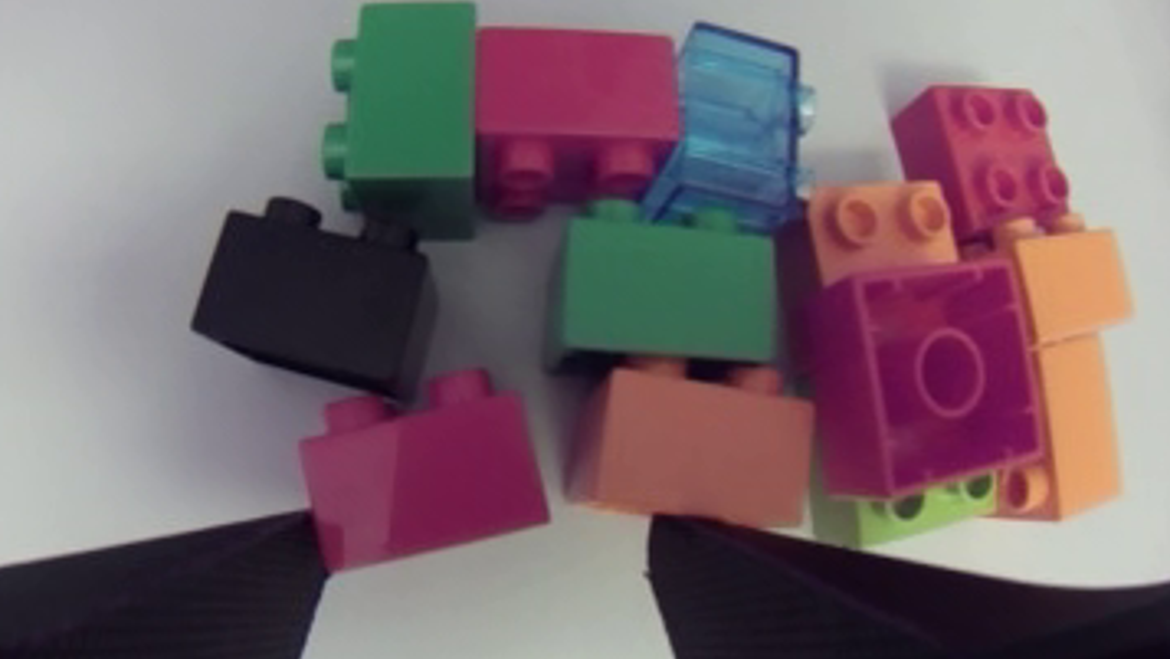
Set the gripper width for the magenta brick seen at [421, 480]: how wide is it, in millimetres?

approximately 18 mm

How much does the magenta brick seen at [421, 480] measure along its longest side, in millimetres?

approximately 31 mm

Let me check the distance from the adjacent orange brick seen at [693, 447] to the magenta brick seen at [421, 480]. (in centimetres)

approximately 3.8 cm

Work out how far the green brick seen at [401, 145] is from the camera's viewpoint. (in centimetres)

approximately 10.7 cm

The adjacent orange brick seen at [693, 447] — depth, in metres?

approximately 0.101 m

